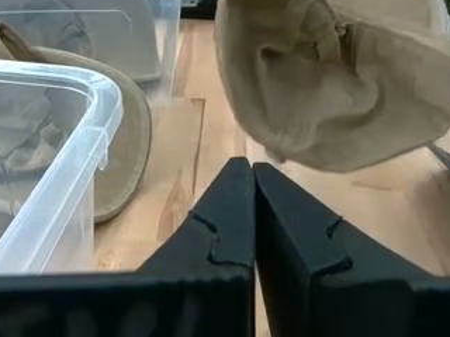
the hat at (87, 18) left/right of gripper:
Left
